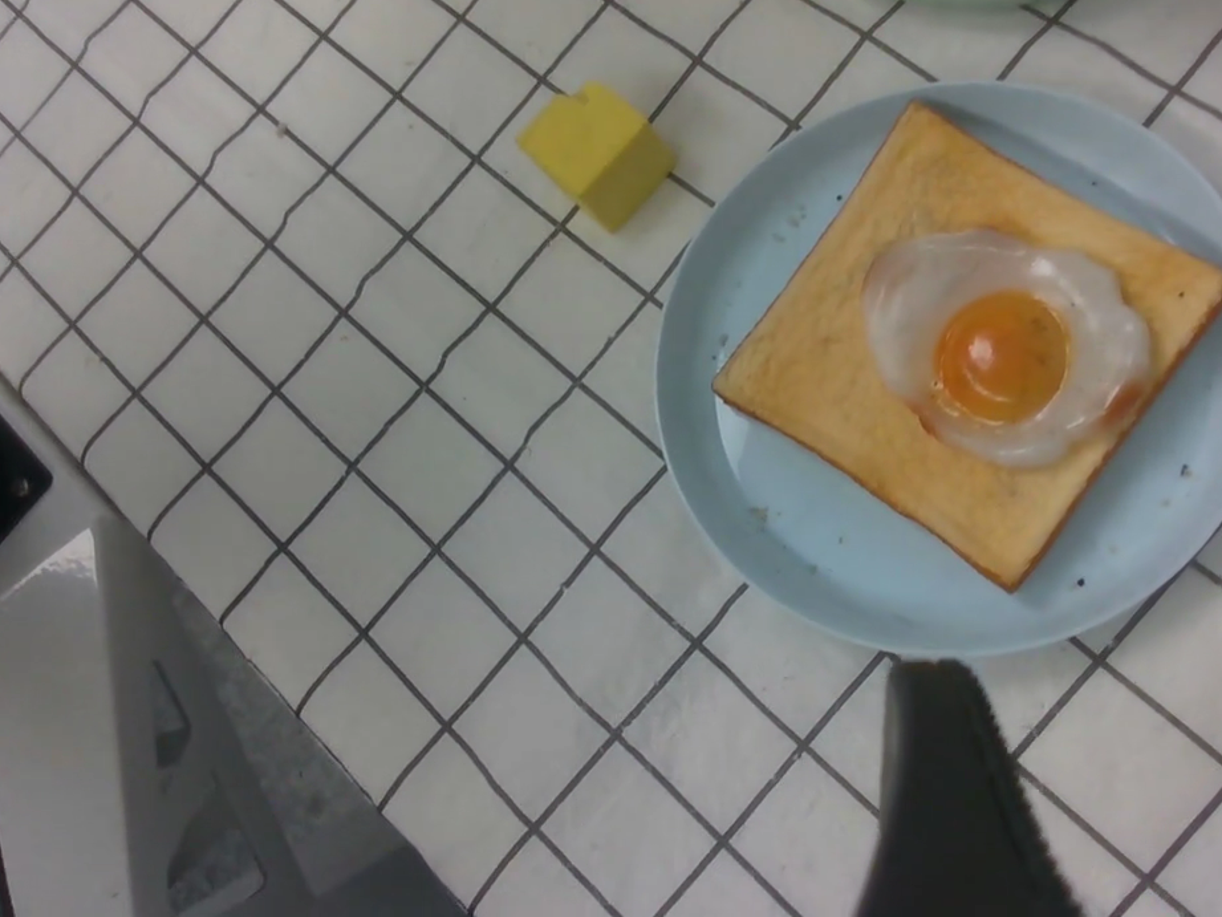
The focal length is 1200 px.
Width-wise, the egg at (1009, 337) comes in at 3 inches.
